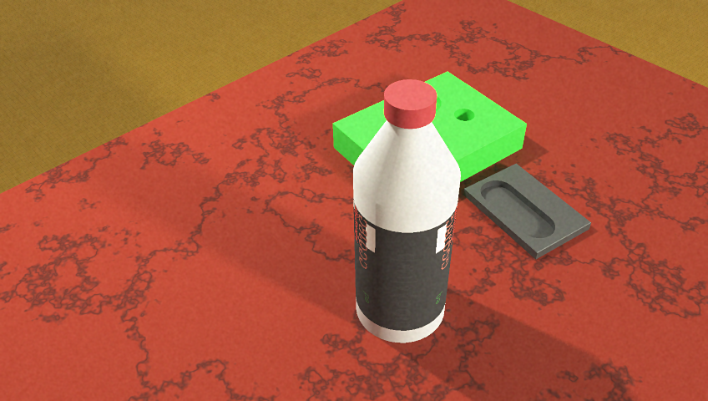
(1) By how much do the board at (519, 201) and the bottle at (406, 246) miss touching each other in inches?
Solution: 3.3 inches
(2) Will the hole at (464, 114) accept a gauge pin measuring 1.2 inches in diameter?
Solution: No
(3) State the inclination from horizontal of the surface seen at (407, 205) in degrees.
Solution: 62°
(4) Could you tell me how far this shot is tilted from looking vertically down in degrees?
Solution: 46°
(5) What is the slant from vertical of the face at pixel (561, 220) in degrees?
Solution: 90°
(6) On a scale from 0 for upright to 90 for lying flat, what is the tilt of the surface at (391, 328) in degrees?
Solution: 1°
